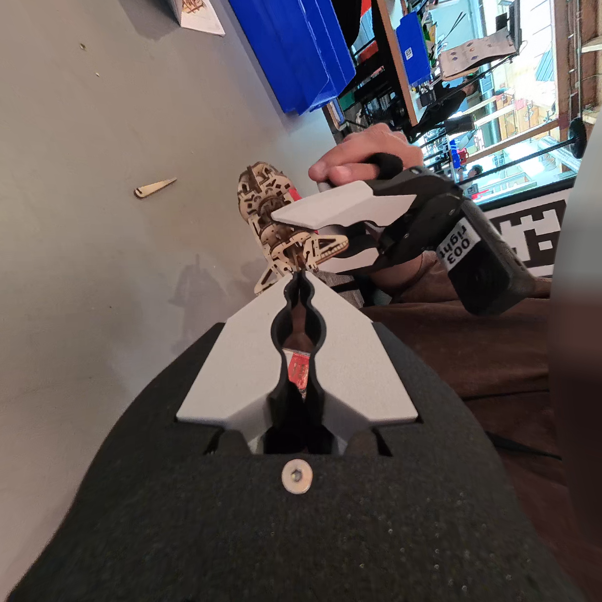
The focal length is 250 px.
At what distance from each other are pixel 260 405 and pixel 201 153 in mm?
336

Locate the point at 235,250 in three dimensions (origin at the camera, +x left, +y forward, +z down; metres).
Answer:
(0.084, 0.325, -0.065)

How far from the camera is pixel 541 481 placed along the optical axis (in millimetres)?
239

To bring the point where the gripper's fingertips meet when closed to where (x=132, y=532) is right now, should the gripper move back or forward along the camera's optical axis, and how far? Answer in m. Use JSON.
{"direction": "back", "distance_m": 0.110}

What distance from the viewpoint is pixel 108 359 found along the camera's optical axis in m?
0.199

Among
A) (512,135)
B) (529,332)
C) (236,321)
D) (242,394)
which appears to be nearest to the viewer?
(242,394)

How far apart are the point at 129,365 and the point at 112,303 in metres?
0.053

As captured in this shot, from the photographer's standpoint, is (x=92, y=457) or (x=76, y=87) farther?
(x=76, y=87)

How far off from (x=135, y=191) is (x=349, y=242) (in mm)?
203

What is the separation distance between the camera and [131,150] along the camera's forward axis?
0.242 meters

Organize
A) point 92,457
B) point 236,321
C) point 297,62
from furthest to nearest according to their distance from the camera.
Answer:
1. point 297,62
2. point 92,457
3. point 236,321

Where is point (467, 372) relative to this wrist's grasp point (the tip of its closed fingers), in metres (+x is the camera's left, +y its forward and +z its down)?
(-0.222, 0.185, 0.110)

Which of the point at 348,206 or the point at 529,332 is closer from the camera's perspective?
the point at 348,206

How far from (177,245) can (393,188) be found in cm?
21.3

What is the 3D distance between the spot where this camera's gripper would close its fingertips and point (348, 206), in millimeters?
54

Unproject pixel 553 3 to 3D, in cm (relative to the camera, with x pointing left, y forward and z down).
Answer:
(-390.9, 390.4, -459.2)

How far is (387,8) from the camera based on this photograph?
1.205m

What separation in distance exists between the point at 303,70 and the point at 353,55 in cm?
395.8

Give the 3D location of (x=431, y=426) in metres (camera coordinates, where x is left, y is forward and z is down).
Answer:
(-0.032, 0.062, 0.031)

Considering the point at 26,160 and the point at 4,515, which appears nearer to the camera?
the point at 4,515

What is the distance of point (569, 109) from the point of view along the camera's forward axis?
14.684ft

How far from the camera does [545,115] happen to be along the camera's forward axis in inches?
183.67

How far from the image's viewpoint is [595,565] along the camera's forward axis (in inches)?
7.83

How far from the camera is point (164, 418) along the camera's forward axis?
64 mm

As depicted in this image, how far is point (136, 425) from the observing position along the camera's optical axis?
0.204 feet

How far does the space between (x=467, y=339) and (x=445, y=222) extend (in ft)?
0.729

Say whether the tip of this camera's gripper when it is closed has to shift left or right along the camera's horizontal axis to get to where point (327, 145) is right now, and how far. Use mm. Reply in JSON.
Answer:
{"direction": "right", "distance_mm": 64}
